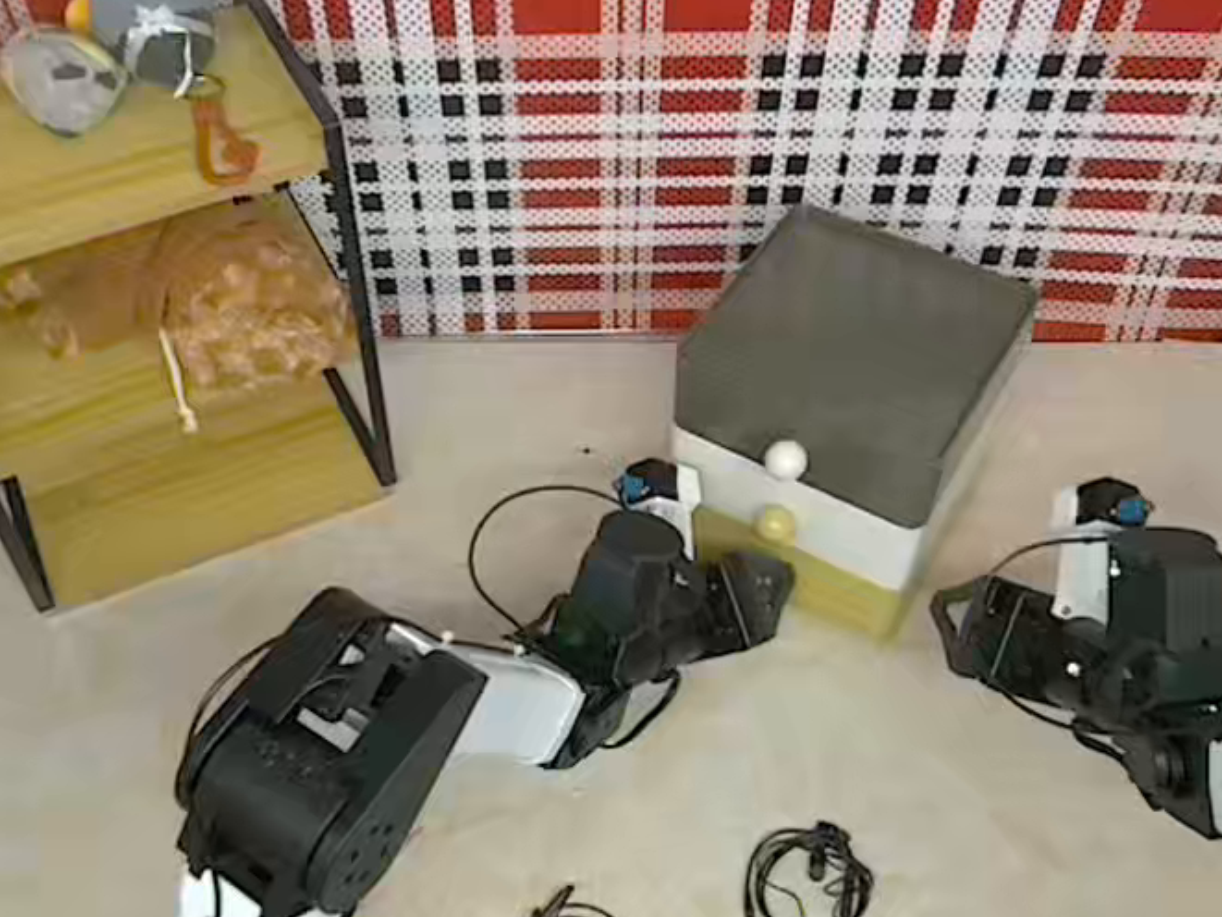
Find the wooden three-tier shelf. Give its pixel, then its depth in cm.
(135, 357), 96.8 cm
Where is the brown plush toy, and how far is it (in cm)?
(239, 298), 89.9 cm
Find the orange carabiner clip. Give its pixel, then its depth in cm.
(243, 161), 87.0 cm
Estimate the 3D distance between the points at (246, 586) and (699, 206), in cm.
50.5
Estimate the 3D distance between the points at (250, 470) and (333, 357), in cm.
22.9
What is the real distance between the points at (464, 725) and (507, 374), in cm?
66.8
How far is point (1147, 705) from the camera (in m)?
0.733
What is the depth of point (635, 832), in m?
0.933
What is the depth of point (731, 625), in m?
0.929
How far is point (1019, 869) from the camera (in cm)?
92.4
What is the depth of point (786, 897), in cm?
90.9
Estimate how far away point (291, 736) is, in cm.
61.7
